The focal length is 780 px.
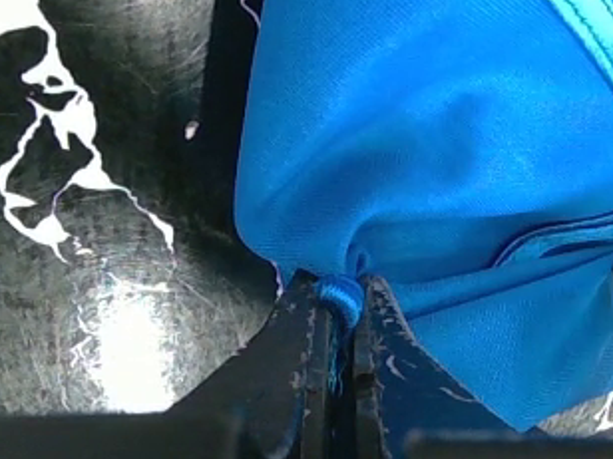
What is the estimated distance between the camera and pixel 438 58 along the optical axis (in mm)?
140

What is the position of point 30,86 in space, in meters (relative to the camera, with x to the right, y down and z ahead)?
(-0.042, -0.022, 0.119)

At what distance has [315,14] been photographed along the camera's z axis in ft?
0.415

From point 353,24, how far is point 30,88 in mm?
52

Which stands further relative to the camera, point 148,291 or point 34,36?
point 148,291

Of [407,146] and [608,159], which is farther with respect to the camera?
[608,159]

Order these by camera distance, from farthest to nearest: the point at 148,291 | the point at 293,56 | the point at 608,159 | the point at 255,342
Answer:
the point at 608,159 → the point at 148,291 → the point at 293,56 → the point at 255,342

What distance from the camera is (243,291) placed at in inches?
6.39

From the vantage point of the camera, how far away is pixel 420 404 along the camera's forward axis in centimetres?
8.8

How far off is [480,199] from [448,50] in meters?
0.034

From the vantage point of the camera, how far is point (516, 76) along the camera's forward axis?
0.150 meters

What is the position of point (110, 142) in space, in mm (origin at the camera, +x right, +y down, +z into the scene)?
(-32, -15, 130)

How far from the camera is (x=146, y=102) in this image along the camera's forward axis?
0.129 m

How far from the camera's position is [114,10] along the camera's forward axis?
118 millimetres

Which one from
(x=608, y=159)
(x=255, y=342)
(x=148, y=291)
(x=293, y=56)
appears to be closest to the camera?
(x=255, y=342)

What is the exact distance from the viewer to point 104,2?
117mm

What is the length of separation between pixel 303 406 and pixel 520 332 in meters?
0.107

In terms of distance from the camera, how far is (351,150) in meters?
0.142

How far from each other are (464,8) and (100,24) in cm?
6.3

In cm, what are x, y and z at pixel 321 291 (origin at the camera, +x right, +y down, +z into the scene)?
(0.3, 1.1, 13.5)

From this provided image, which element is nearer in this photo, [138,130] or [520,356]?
[138,130]

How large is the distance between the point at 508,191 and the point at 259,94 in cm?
6.0

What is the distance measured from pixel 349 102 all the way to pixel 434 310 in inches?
2.22
